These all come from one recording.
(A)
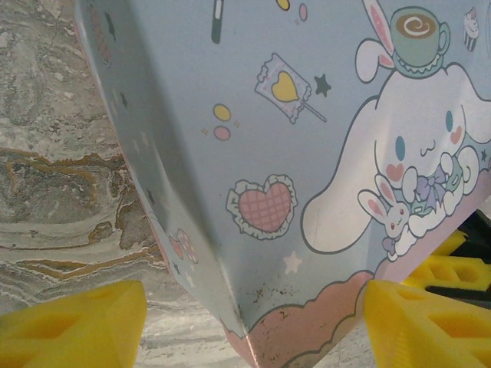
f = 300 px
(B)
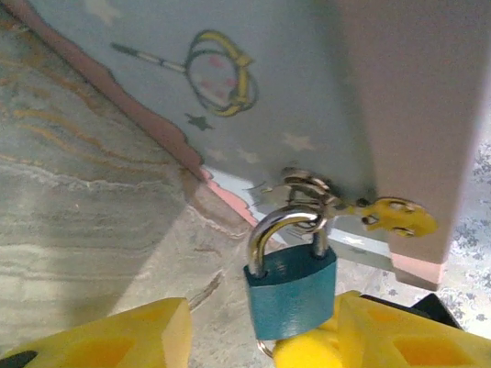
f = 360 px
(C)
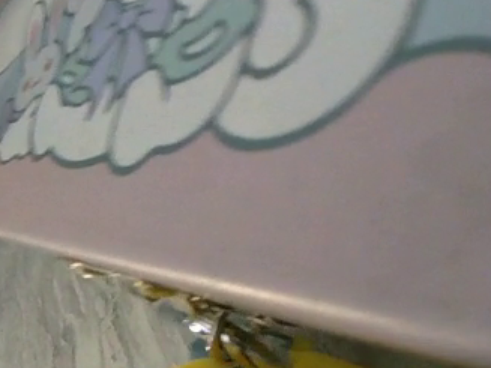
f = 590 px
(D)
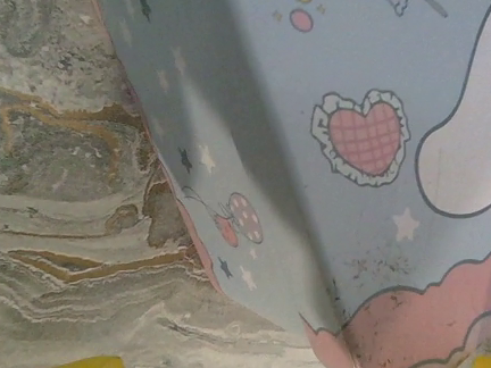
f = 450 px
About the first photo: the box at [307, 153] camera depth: 7.6 centimetres
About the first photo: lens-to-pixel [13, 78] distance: 10.2 centimetres
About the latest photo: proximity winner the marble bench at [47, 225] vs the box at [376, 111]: the box
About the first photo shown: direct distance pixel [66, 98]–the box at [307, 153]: 9.2 centimetres
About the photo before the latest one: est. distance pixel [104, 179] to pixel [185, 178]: 1.4 centimetres
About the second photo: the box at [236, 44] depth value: 4.4 centimetres
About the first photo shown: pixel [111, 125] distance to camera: 11.9 centimetres
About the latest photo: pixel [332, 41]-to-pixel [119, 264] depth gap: 6.1 centimetres
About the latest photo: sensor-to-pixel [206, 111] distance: 8.3 centimetres
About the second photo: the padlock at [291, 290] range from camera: 9.2 centimetres
